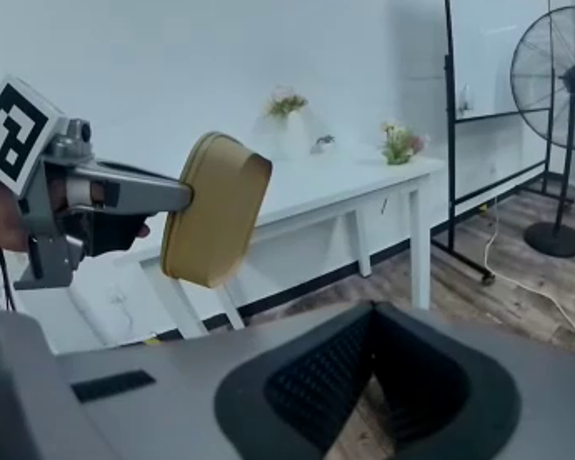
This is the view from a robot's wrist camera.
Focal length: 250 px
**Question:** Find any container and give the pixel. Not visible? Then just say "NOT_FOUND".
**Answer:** <219, 210>

